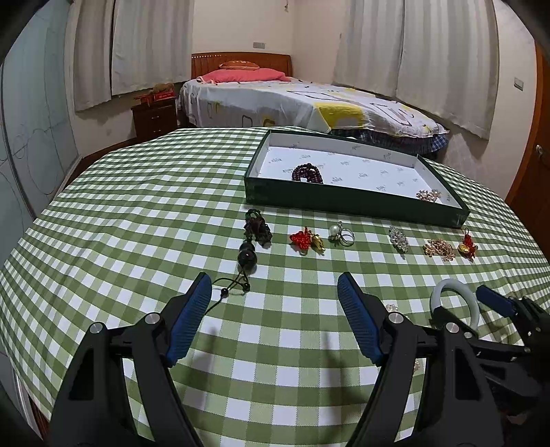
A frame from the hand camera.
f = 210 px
The green checked cloth seen at x=137, y=219 sits 222 millimeters from the camera.
In the comparison between the spot at x=248, y=185 and the red-gold charm seen at x=306, y=239, the closer to the camera is the red-gold charm seen at x=306, y=239.
The image puts the nightstand seen at x=154, y=117 at a depth of 1639 millimeters.
